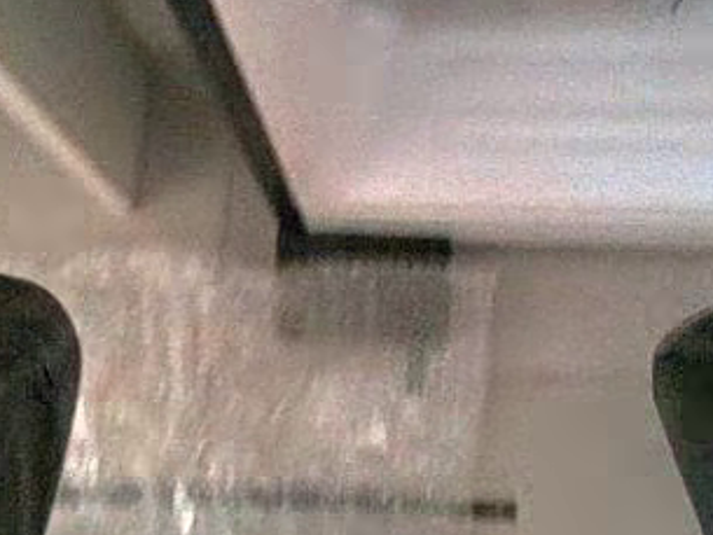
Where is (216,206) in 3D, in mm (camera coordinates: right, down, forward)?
(-94, -41, 633)

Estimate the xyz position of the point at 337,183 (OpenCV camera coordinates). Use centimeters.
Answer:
(-1.2, -5.1, 57.3)

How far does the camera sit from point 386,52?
58.9 cm

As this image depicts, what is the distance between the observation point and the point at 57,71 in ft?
1.74

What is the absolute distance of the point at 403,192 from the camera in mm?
570

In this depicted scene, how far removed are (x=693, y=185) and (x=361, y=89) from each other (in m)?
0.20

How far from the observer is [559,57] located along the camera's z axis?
22.79 inches

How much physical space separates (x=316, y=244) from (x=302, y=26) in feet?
0.53

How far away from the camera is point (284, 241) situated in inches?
24.29

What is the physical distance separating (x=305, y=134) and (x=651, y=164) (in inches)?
7.97

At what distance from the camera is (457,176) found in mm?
566

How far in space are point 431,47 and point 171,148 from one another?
7.50 inches

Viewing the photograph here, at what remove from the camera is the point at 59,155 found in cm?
56.7

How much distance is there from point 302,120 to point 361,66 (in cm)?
6.8

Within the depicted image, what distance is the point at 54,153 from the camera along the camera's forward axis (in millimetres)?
563

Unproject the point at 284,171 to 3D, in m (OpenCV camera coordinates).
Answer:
(-0.041, -0.054, 0.536)

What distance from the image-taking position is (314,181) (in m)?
0.57
